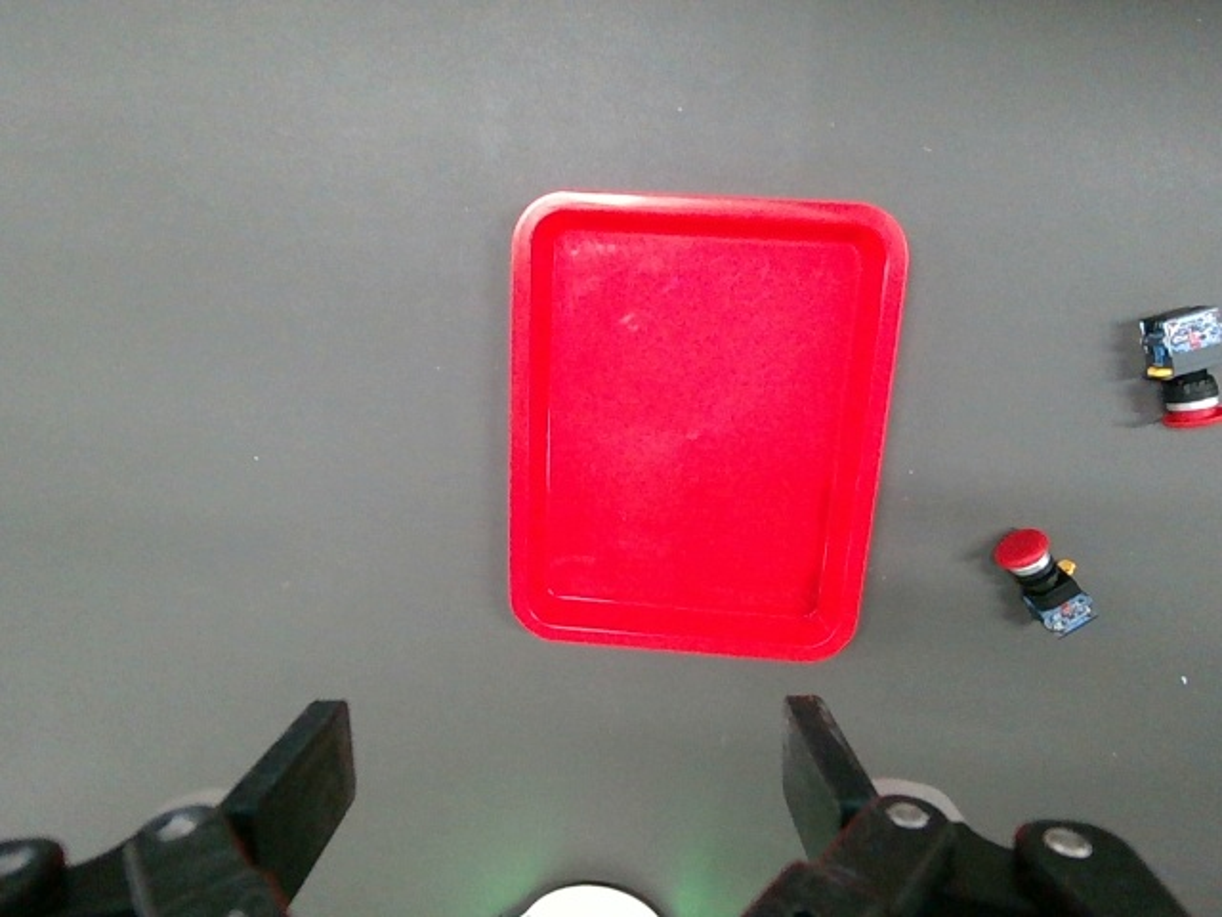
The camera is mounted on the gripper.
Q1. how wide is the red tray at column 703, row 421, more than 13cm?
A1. yes

